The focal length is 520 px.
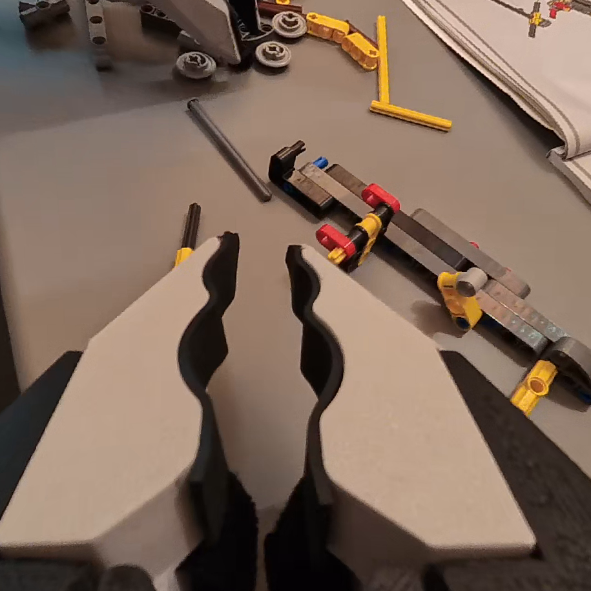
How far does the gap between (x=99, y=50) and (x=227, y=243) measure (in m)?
0.169

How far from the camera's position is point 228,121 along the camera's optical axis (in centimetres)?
24.0

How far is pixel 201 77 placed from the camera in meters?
0.247

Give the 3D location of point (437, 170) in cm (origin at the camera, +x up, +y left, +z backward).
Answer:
(5.7, -6.4, -24.2)

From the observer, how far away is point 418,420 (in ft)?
0.268

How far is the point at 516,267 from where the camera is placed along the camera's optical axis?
219 millimetres

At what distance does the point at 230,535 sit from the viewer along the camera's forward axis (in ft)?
0.496

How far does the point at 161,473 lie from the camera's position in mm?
71

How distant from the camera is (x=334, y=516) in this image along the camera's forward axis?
0.070 m

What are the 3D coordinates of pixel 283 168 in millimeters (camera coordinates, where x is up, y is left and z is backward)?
(52, 6, -215)

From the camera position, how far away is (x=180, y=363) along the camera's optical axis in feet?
0.298

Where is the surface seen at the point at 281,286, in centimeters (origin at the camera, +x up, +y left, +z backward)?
(0.3, 0.6, -19.9)

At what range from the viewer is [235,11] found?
22.9 cm
